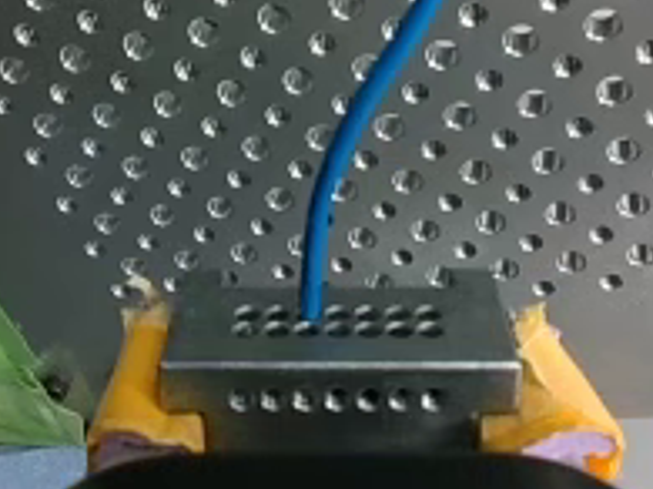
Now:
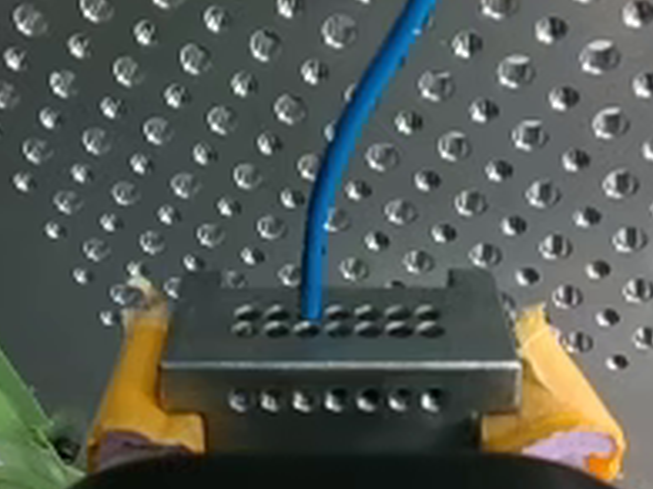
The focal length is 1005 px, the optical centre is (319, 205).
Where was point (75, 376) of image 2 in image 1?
[61, 312]
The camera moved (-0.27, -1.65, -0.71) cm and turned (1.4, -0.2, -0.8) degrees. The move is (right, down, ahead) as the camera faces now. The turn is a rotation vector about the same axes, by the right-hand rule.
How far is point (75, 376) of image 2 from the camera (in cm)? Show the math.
Match in image 1: (61, 312)
Lens distortion: small
Without the rotation = (61, 312) rotated by (-1.4, 0.2, 0.8) degrees = (62, 333)
Parallax in y = 333 − 376 = -43 px
Pixels from centre = 333 − 205 = 128 px
Depth = (focal length × move down − pixels from centre × move ahead) ÷ parallax = (1005 × (-1.65) − 128 × (-0.71)) ÷ (-43) = (-1658.25 − (-90.88)) ÷ (-43) = -1567.37 ÷ (-43) = 36.5 cm
